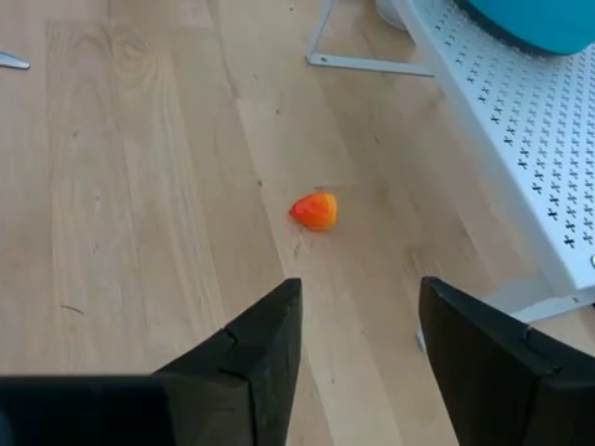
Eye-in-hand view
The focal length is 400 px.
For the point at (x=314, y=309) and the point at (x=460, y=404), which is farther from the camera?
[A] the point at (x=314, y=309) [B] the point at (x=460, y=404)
[A] the point at (x=314, y=309)
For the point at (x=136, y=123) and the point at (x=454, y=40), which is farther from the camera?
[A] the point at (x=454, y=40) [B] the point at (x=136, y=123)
[B] the point at (x=136, y=123)
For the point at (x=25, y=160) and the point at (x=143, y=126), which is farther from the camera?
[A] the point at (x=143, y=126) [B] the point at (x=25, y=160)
[A] the point at (x=143, y=126)
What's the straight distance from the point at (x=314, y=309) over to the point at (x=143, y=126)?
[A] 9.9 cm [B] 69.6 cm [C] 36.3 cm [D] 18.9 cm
[D] 18.9 cm
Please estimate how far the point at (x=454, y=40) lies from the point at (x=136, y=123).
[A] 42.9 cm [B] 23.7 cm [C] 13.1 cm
[B] 23.7 cm
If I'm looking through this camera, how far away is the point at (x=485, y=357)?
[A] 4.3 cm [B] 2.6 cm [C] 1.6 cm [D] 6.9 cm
[D] 6.9 cm
